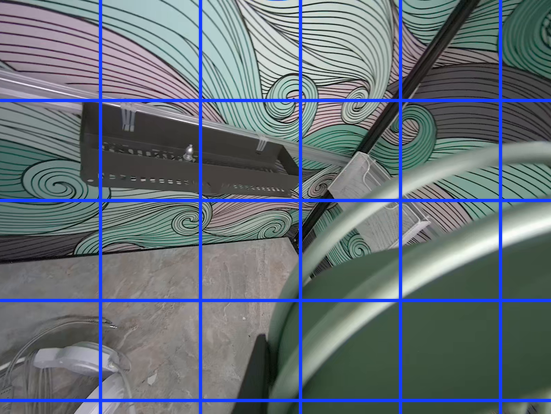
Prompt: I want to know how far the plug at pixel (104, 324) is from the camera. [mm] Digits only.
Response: 498

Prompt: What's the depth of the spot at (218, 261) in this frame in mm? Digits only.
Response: 750

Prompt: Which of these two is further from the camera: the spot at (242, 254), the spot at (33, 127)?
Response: spot at (242, 254)

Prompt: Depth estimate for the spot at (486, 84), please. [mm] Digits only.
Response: 556

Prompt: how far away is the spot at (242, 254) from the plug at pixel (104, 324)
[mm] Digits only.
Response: 421

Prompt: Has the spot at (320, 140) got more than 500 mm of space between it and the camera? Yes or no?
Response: yes

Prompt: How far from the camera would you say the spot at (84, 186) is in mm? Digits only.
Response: 498

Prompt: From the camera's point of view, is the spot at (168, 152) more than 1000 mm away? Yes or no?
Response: no

